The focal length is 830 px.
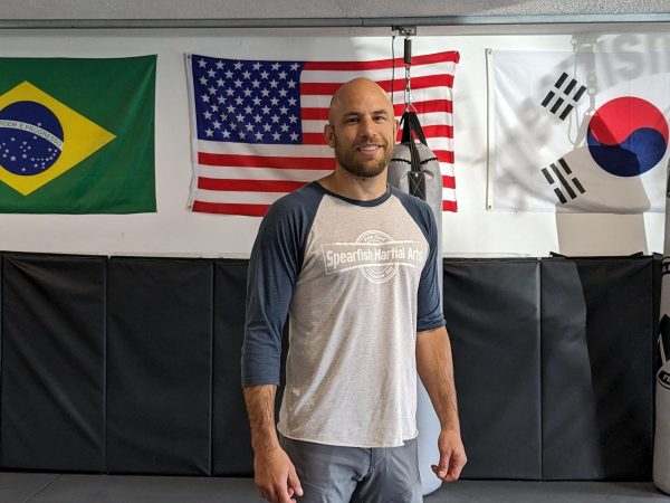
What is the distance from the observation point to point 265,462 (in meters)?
1.78

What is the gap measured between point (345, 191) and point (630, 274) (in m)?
3.01

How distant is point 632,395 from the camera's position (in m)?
4.50

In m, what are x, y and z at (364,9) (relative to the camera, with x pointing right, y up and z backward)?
(0.15, 1.26, -4.31)

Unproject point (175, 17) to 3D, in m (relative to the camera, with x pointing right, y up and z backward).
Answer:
(-0.86, 1.27, -4.48)

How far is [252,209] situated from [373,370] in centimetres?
306

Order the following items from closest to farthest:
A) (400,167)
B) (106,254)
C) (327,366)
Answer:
(327,366) → (400,167) → (106,254)

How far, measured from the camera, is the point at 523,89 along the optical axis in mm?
4809

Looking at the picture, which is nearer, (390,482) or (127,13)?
(390,482)

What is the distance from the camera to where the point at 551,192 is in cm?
480

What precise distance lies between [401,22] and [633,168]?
62.6 inches

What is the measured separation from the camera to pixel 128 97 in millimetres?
4875

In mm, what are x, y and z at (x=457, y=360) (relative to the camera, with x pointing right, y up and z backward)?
(663, -591, -4488)

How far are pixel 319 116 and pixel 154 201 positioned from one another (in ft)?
3.60

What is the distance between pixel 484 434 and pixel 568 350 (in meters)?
0.65

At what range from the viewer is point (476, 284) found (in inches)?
177

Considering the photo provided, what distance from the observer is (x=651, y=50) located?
15.7 feet

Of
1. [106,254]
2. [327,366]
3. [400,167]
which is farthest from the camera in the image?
[106,254]

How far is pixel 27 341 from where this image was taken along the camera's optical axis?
4.61 m

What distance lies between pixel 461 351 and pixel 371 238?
107 inches

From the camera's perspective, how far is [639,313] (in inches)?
177

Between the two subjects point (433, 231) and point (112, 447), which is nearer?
point (433, 231)

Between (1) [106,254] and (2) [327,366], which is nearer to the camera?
(2) [327,366]
